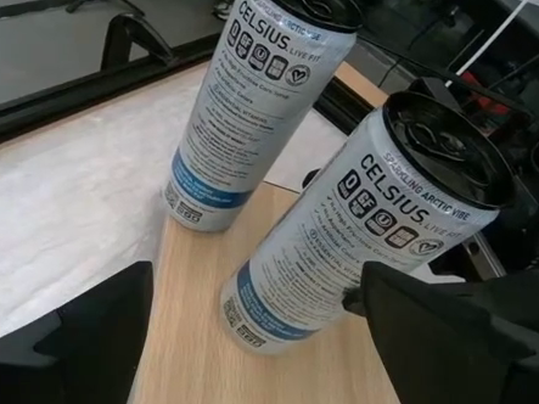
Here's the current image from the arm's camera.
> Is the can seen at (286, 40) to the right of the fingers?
Yes
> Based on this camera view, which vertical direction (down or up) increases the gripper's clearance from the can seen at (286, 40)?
Down
